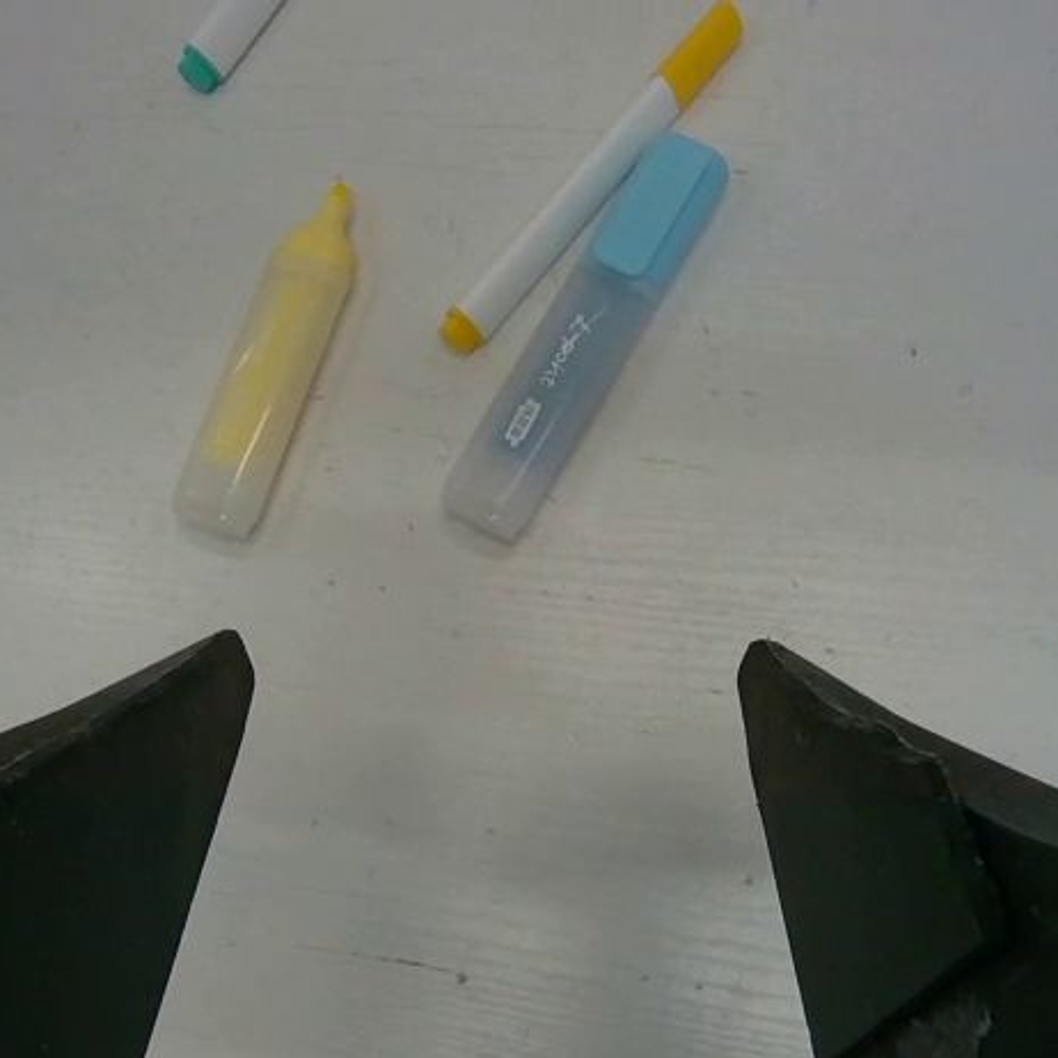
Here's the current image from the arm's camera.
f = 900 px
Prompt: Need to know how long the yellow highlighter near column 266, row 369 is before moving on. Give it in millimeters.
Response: 105 mm

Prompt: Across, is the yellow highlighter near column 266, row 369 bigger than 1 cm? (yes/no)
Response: yes

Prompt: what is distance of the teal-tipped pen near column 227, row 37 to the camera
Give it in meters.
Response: 0.27 m

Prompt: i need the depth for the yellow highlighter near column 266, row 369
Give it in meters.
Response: 0.24 m

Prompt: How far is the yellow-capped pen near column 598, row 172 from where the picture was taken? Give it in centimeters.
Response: 25 cm

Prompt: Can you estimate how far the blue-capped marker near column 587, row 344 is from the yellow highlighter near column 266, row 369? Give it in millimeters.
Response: 85 mm

